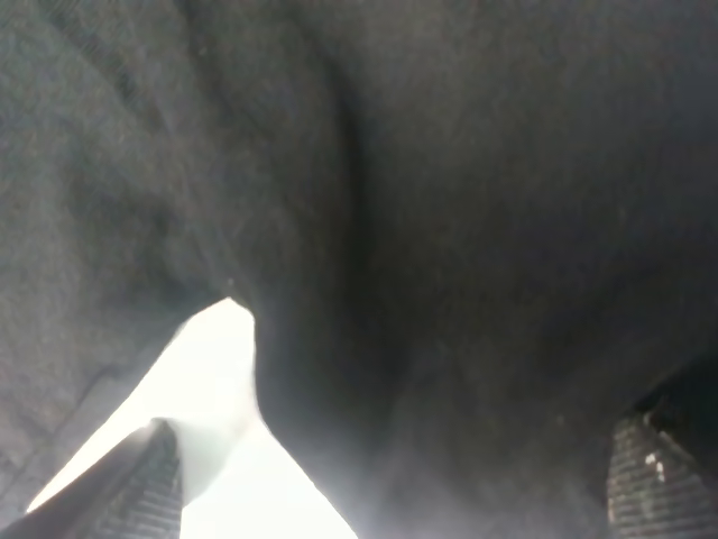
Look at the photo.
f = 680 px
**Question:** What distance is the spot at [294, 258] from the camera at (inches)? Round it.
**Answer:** 5 in.

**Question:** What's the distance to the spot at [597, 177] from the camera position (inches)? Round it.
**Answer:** 4 in.

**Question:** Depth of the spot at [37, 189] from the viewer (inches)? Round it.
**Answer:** 5 in.

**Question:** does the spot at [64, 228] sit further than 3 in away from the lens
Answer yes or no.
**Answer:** Yes.

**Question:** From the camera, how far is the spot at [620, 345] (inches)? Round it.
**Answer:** 5 in.

